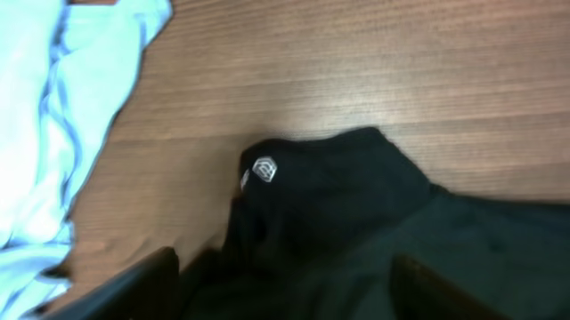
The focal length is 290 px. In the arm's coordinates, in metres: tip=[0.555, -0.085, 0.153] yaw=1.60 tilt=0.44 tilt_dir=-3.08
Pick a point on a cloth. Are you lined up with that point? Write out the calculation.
Cloth: pixel (72, 45)
Spot straight below the gripper: (286, 199)
Error right in the picture ≈ -0.189 m
Error up in the picture ≈ 0.129 m
Picture right, in the arm's axes = (cos(yaw), sin(yaw)) = (cos(1.60), sin(1.60)) = (-0.029, 1.000)
Picture up, in the arm's axes = (-sin(yaw), cos(yaw)) = (-1.000, -0.029)
Move = error right * picture right + error up * picture up = -0.189 * (-0.029, 1.000) + 0.129 * (-1.000, -0.029) = (-0.124, -0.193) m
Target = tip + move = (0.555, -0.085) + (-0.124, -0.193) = (0.431, -0.278) m
Length of the move = sqrt((-0.124)^2 + (-0.193)^2) = 0.229 m
Lined up (within 0.02 m)? 0.229 >= 0.02, so no
